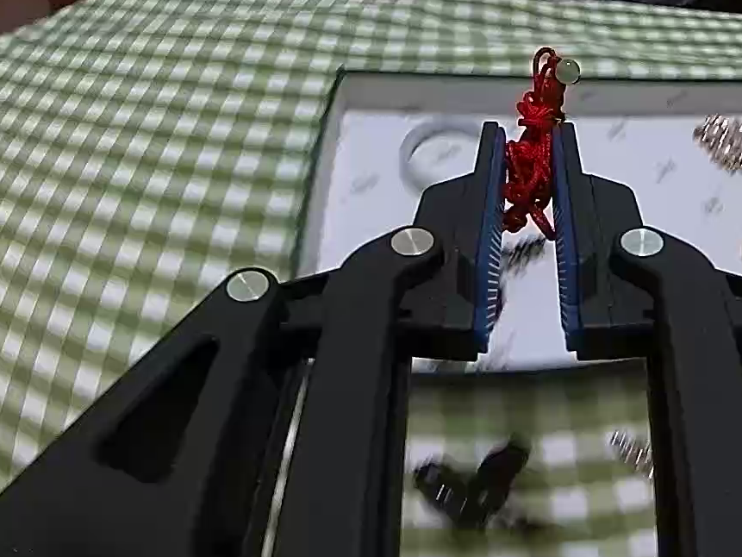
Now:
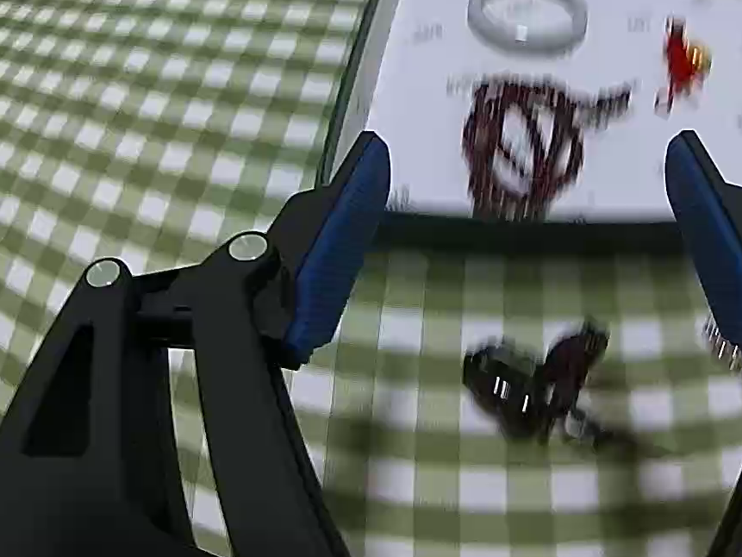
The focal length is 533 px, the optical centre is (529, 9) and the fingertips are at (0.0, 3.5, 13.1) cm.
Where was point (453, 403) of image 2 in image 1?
[407, 504]
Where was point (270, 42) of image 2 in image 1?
[225, 193]
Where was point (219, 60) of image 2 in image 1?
[182, 210]
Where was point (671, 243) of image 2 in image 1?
[584, 373]
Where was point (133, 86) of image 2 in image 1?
[107, 232]
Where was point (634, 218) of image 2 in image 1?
[551, 355]
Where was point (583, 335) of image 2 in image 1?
[508, 450]
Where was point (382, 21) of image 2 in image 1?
[324, 173]
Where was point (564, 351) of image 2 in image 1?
[493, 463]
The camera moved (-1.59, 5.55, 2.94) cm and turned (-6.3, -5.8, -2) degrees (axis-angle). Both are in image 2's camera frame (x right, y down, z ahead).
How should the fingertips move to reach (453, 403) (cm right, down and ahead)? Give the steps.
In image 1: (407, 504)
Lens distortion: too large to triangulate
Depth by eye ≈ 13.8 cm
Right of the camera ≈ -2.5 cm
Down from the camera ≈ 12.9 cm
Offset = (right, down, depth) - fingertips = (-2.5, 12.9, 13.8) - (0.0, 3.5, 13.1) = (-2.5, 9.4, 0.7) cm
Would the fingertips close on that exact spot? no
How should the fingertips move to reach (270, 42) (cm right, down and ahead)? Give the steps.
In image 1: (225, 193)
Lens distortion: too large to triangulate
Depth by eye ≈ 26.8 cm
Right of the camera ≈ -14.3 cm
Down from the camera ≈ 1.8 cm
Offset = (right, down, depth) - fingertips = (-14.3, 1.8, 26.8) - (0.0, 3.5, 13.1) = (-14.3, -1.7, 13.7) cm
Would the fingertips close on that exact spot? no
